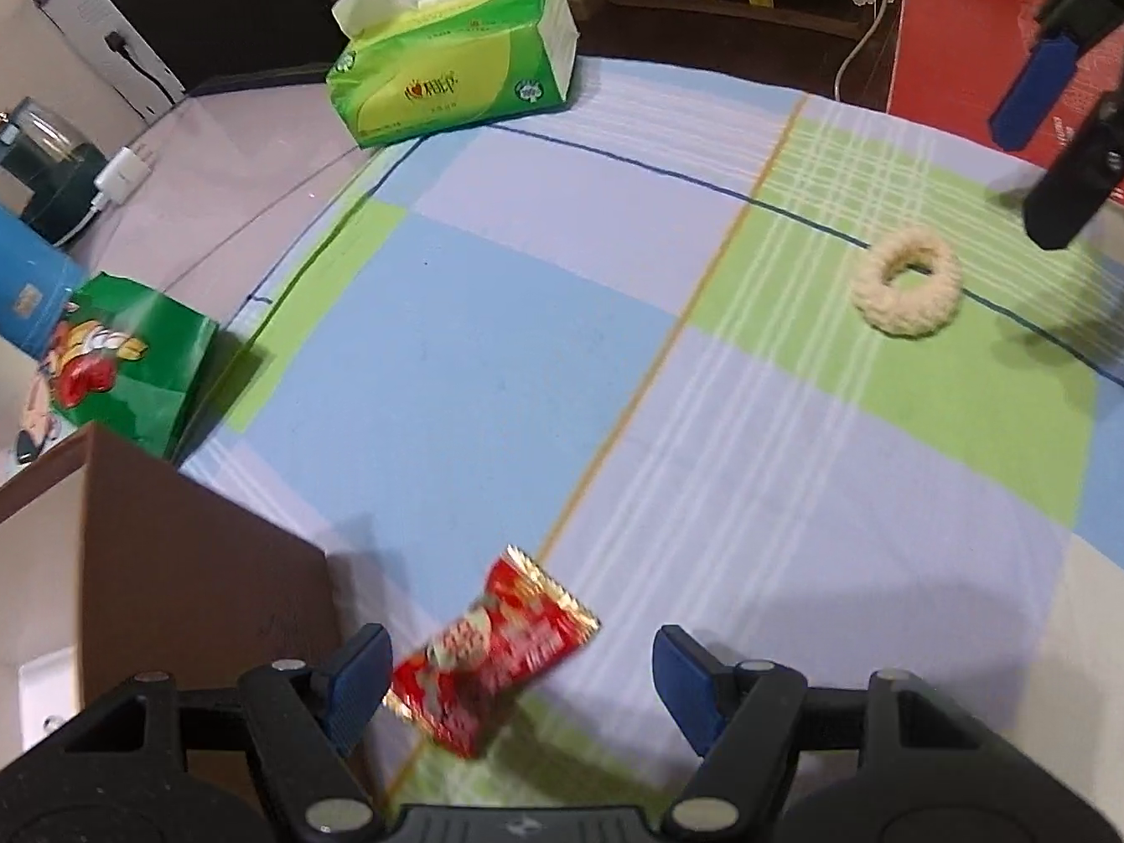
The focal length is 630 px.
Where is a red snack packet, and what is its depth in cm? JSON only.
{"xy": [493, 664], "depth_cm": 19.1}
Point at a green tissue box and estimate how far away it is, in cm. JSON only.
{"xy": [449, 68], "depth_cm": 28.0}
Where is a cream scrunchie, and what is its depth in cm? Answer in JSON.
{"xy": [908, 279], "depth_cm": 20.6}
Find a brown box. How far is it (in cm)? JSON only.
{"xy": [198, 555], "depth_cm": 16.0}
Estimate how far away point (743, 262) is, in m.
0.233
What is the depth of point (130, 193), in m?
0.484
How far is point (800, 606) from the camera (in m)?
0.180
